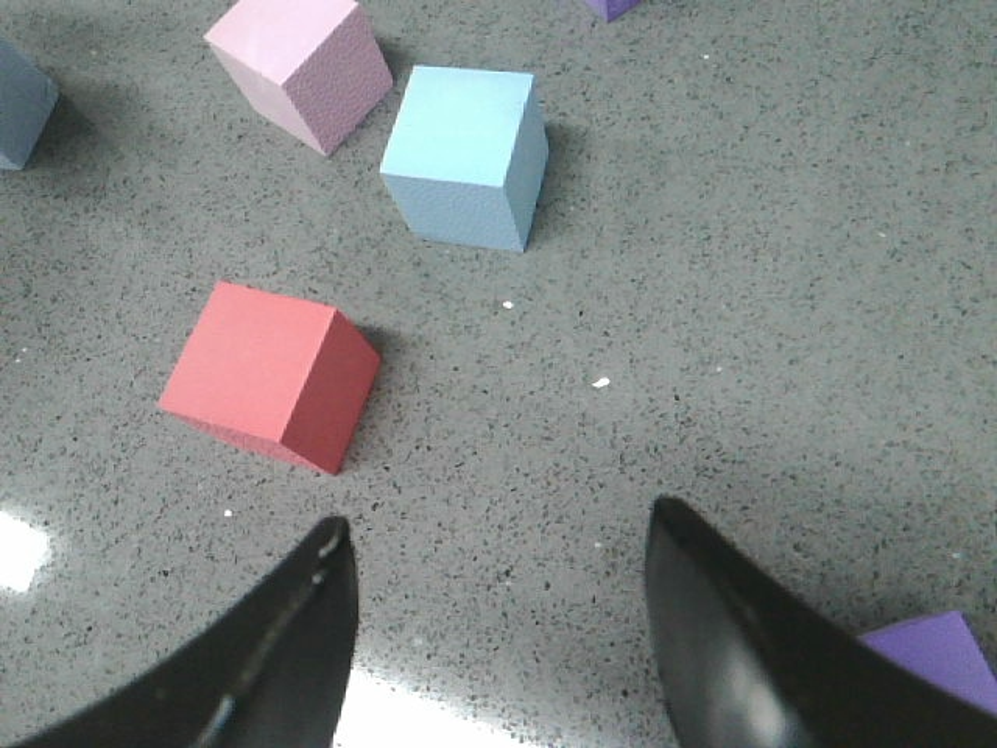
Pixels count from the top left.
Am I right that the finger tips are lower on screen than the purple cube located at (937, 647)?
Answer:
no
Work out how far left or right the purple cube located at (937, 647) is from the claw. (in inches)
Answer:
right by 5.2
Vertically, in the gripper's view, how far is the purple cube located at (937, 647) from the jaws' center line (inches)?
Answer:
down by 3.8
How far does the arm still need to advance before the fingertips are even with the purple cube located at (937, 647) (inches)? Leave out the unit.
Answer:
3.8
